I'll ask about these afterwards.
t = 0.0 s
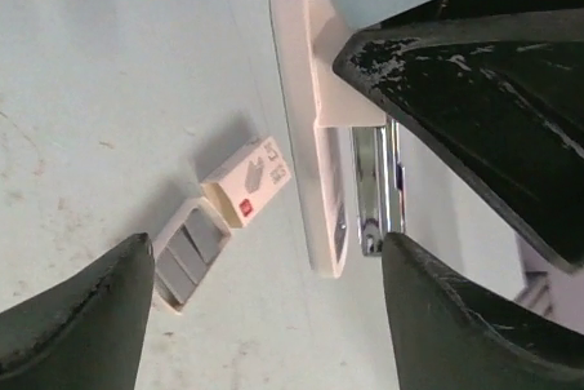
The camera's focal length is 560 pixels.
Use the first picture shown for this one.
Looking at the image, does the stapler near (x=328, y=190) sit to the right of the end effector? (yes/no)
Yes
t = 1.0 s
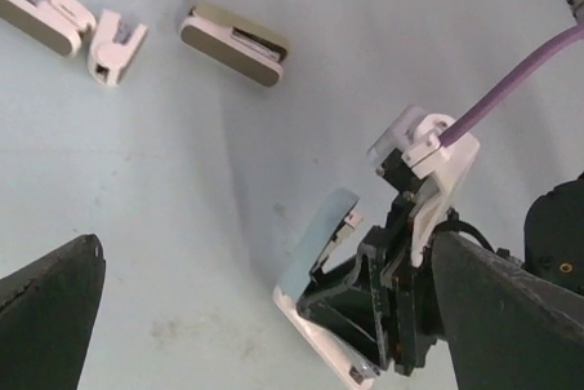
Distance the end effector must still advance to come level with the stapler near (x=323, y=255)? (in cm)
12.0 centimetres
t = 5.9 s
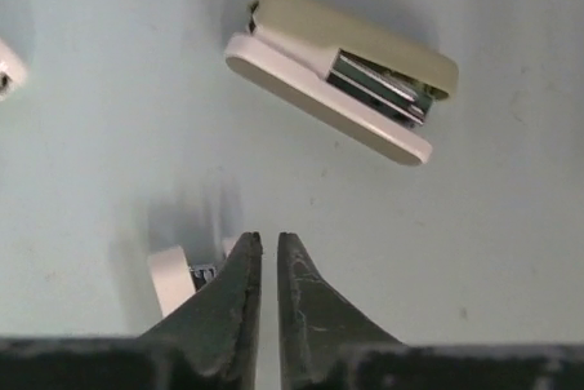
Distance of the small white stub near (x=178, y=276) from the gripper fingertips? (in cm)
10.5 centimetres
